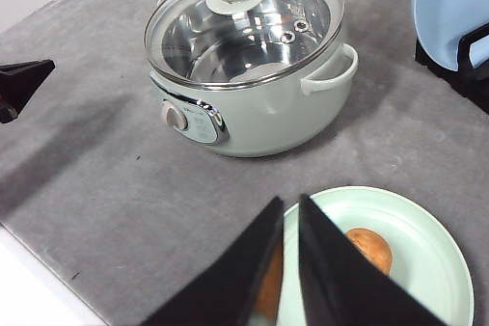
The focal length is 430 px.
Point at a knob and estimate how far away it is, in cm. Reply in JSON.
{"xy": [173, 117], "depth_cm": 48.6}
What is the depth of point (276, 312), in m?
0.10
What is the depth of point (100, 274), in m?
0.47
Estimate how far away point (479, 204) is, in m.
0.46
